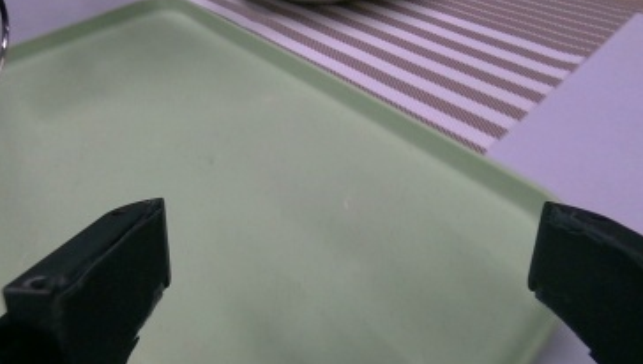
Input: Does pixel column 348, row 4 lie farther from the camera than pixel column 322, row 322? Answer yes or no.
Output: Yes
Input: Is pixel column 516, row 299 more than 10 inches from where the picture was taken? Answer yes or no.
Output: No
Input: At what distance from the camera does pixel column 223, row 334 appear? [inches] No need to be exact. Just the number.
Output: 6
